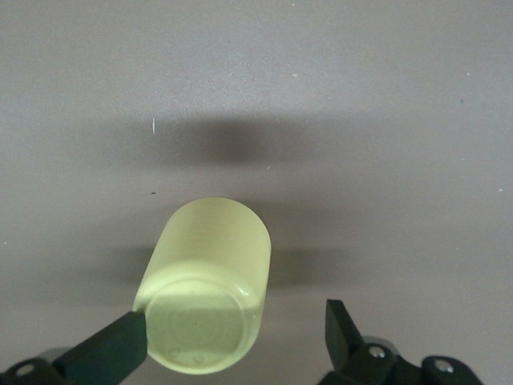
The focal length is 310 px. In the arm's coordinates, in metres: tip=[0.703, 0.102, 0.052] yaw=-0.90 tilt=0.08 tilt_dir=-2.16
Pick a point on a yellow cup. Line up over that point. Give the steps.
Yellow cup: pixel (200, 297)
Spot straight below the gripper: (238, 306)
Offset right in the picture ≈ -0.015 m
Offset up in the picture ≈ 0.022 m
Picture right, in the arm's axes = (cos(yaw), sin(yaw)) = (cos(-0.90), sin(-0.90)) = (0.622, -0.783)
Picture up, in the arm's axes = (-sin(yaw), cos(yaw)) = (0.783, 0.622)
Move = offset right × picture right + offset up × picture up = -0.015 × (0.622, -0.783) + 0.022 × (0.783, 0.622) = (0.008, 0.025) m
New position = tip + move = (0.703, 0.102) + (0.008, 0.025) = (0.711, 0.127) m
Length of the move = √(0.008² + 0.025²) = 0.026 m
Lined up before moving (within 0.02 m)? 0.026 ≥ 0.02, so no
